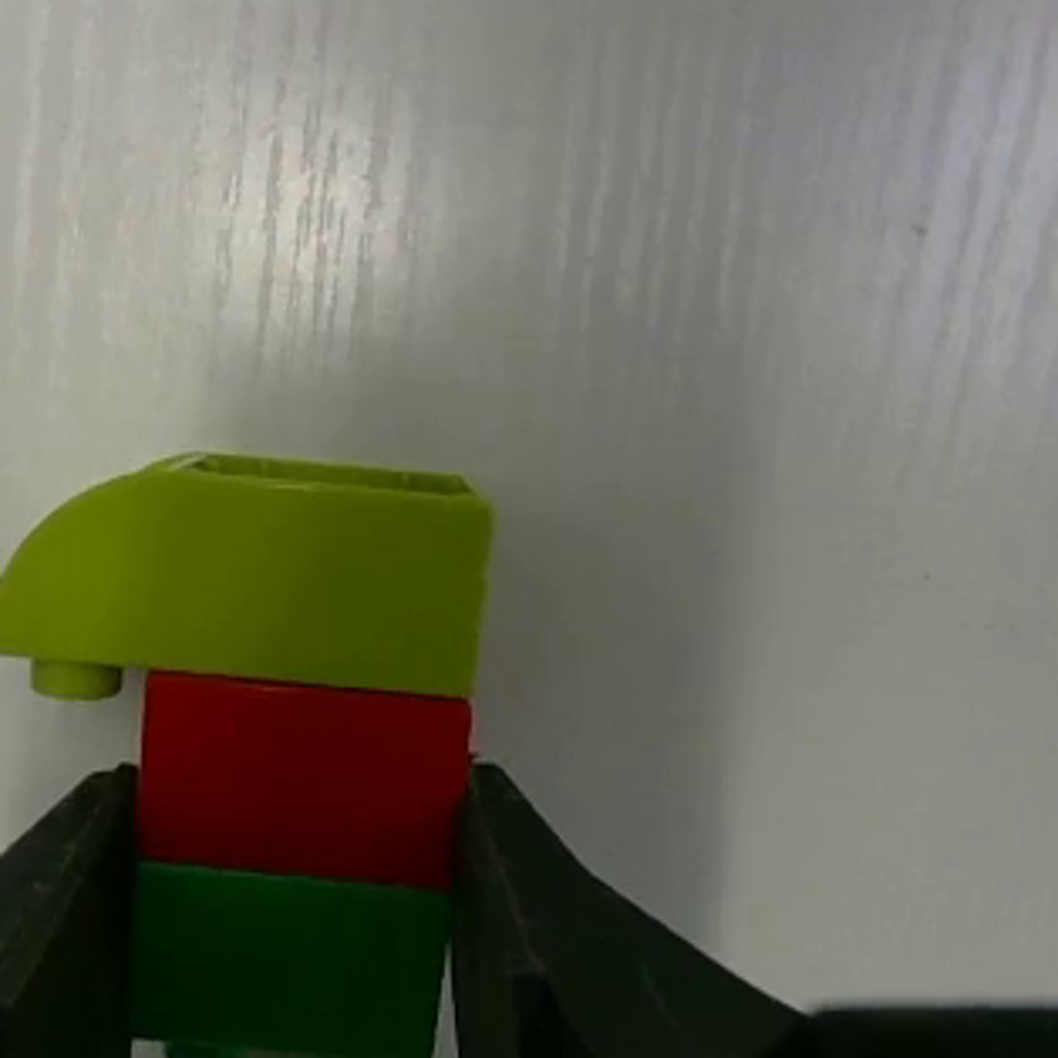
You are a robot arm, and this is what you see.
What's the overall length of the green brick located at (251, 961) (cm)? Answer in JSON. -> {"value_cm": 3.0}
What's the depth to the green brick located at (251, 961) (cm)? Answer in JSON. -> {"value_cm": 13.1}
